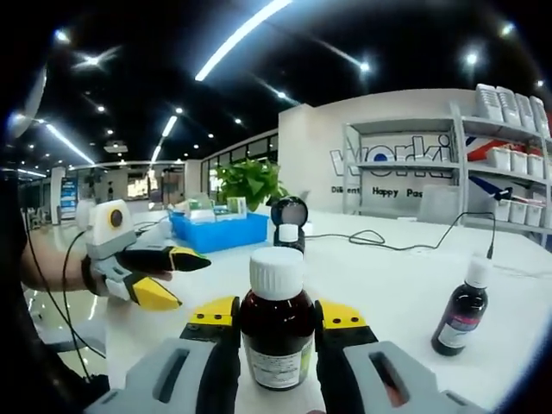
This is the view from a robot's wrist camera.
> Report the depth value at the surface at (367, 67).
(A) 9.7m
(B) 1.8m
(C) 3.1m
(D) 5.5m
B
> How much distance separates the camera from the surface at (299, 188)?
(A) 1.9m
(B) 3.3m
B
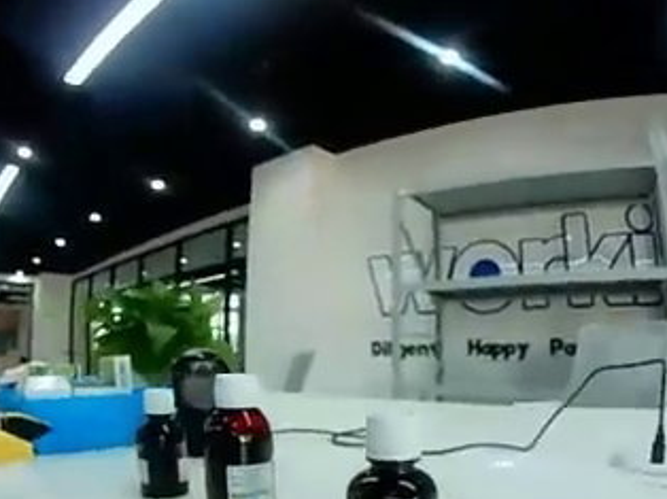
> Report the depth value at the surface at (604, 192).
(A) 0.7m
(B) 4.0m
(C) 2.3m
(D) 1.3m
C
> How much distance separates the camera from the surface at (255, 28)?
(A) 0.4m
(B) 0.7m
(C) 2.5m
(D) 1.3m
C
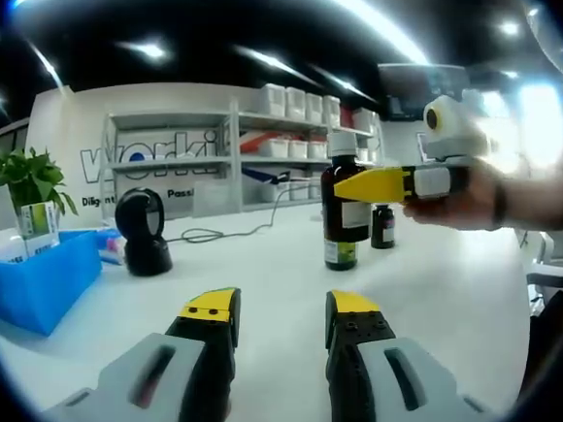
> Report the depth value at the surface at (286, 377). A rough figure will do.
0.1m
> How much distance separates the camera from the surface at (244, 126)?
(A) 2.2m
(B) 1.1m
A
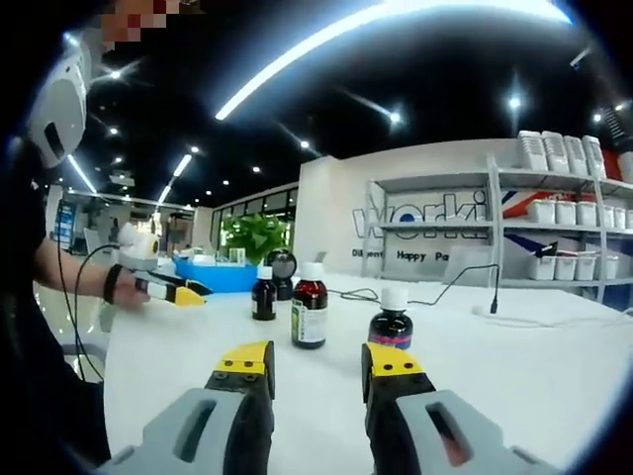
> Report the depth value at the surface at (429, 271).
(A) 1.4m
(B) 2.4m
B
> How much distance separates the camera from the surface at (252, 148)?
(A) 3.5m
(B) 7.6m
A
